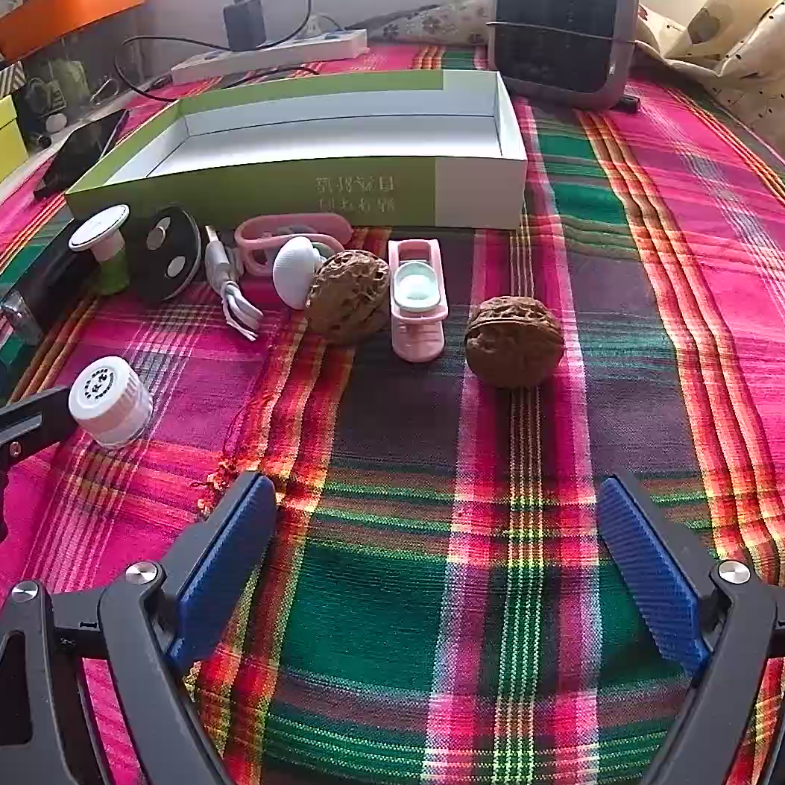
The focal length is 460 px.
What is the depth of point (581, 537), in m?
0.11
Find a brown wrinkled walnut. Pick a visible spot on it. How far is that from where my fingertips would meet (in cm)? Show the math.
Where the fingertips would meet: pixel (435, 482), depth ≈ 12.9 cm
Brown wrinkled walnut: pixel (514, 342), depth ≈ 13.1 cm
Ahead = object depth - fingertip depth = 13.1 - 12.9 = 0.2 cm
Right of the fingertips ≈ 2.3 cm
Down from the fingertips ≈ -4.0 cm
Distance = √(ahead² + right² + down²) = √(0.2² + 2.3² + (-4.0)²) = 4.6 cm
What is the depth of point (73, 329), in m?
0.17
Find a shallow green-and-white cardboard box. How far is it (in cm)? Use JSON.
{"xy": [361, 195], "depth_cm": 18.7}
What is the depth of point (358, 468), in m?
0.13
